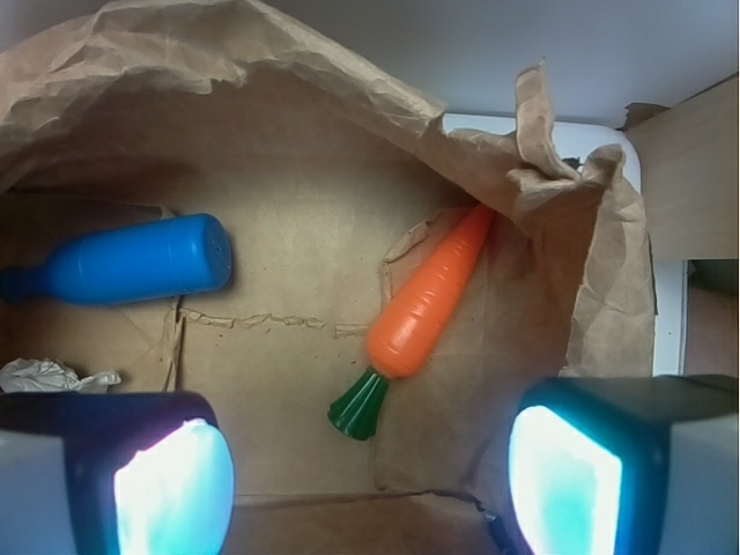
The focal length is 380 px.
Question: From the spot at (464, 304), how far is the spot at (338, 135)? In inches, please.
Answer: Around 4.0 inches.

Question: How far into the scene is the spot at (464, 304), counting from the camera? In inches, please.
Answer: Around 7.6 inches.

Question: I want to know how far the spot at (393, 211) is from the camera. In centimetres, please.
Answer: Around 19.0 centimetres.

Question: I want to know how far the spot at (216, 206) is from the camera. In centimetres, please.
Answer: Around 18.5 centimetres.

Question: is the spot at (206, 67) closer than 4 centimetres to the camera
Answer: No.

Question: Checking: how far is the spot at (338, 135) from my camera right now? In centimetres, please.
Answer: Around 17.0 centimetres.

